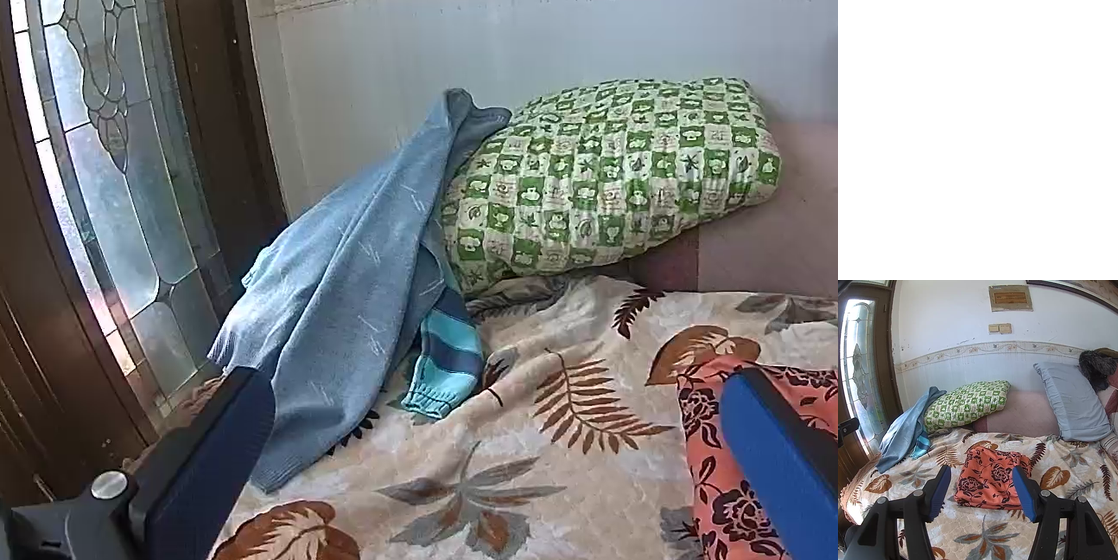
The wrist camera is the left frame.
- the striped cuff at (446, 359) aperture needed: 8.0 centimeters
